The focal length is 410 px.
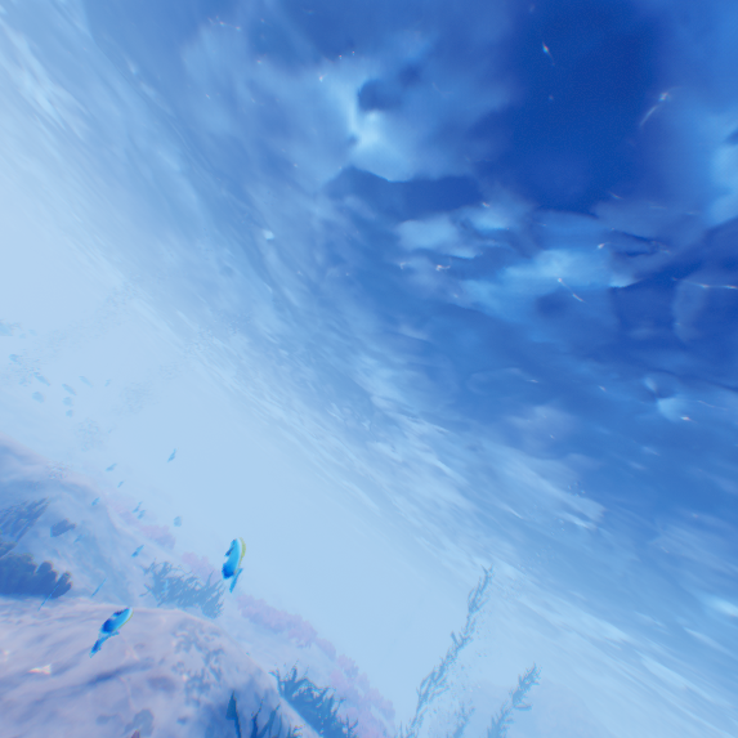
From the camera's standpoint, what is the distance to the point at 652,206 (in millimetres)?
6666

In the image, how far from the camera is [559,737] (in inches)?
1120

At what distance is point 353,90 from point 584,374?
338 inches

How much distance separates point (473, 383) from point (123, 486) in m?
33.2

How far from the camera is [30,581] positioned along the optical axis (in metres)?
8.45

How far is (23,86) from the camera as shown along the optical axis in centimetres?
2035

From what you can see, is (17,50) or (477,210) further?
(17,50)

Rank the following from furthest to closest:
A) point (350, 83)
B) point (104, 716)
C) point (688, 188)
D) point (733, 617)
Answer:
point (733, 617) > point (350, 83) > point (688, 188) > point (104, 716)

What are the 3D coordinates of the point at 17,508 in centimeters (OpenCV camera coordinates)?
(-903, 356, 1086)

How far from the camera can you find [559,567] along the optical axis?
21.5m

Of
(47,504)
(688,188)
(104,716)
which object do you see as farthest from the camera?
(47,504)

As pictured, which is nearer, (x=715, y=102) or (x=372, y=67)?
(x=715, y=102)

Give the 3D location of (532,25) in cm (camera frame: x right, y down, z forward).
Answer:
(243, -510, 592)

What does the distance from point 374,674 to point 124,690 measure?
5781cm

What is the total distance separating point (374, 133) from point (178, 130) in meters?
8.99

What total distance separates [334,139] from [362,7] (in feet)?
9.73

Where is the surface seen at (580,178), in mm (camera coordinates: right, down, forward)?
(3702, -3342, 7054)

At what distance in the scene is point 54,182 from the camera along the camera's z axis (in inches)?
1176

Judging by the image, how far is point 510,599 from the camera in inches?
1335

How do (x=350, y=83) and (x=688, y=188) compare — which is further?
(x=350, y=83)

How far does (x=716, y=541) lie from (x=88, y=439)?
47958 millimetres

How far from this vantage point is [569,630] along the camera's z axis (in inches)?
1150

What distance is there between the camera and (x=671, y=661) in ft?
69.2
